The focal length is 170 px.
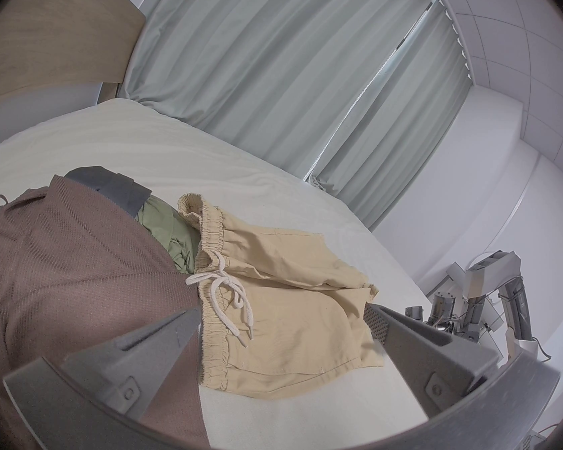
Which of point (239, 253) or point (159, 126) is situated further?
point (159, 126)

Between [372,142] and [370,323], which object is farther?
[372,142]

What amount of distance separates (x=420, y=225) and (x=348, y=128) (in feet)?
5.048

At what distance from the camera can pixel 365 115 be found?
1177mm

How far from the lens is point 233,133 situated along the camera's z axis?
1018 millimetres

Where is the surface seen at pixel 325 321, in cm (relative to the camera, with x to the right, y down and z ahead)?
(8.3, 18.0, 29.4)

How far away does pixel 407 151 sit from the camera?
1520mm

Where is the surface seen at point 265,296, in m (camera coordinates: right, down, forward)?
(-0.025, 0.112, 0.259)

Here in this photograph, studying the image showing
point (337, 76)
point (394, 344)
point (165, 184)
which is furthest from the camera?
point (337, 76)

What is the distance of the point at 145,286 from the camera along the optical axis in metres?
0.137

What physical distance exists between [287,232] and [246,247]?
0.849ft

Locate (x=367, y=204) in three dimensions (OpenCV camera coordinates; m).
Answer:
(0.972, -0.227, 1.844)

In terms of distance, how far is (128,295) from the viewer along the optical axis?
11.8 cm

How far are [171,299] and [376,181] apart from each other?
1961mm

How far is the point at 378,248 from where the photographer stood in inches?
41.11

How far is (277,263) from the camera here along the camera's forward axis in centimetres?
24.7

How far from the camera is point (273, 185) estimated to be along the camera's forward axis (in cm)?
78.5

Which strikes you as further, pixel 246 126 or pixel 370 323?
pixel 246 126

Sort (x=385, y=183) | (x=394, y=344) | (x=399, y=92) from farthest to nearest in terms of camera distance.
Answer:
(x=385, y=183) > (x=399, y=92) > (x=394, y=344)

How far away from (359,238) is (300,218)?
473 mm

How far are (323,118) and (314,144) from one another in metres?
0.213

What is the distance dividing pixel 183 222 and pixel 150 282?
12.4 centimetres

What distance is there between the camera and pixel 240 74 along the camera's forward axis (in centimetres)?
79.7
